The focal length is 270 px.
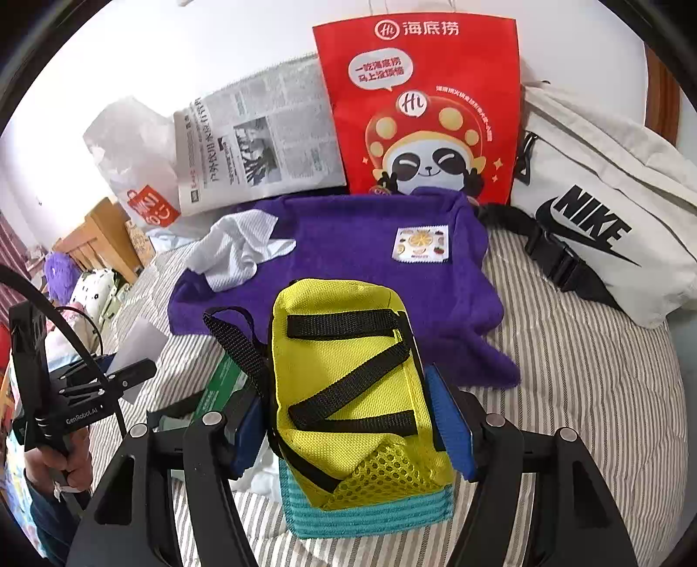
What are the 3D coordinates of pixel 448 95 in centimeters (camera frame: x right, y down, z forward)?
(10.7, -22.7, 22.4)

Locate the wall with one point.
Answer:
(109, 57)

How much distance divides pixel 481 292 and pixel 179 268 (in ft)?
1.526

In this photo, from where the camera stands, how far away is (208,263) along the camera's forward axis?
0.307 metres

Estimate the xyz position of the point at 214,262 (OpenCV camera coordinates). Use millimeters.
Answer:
(-181, -45, 314)

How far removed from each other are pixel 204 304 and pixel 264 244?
0.116 meters

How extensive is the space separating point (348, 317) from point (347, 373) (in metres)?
0.026

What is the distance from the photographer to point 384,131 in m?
0.282

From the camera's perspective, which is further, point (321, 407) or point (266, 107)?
point (266, 107)

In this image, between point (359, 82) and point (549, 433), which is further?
point (359, 82)

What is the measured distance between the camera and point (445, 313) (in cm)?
24.2

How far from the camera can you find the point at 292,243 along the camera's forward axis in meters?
0.351

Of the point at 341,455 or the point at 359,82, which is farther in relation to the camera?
the point at 359,82

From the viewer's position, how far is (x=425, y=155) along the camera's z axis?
28.8cm

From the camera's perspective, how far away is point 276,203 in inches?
14.68

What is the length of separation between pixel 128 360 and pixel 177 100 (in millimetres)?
403

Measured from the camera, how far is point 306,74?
241 mm

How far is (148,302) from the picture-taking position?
1.197ft
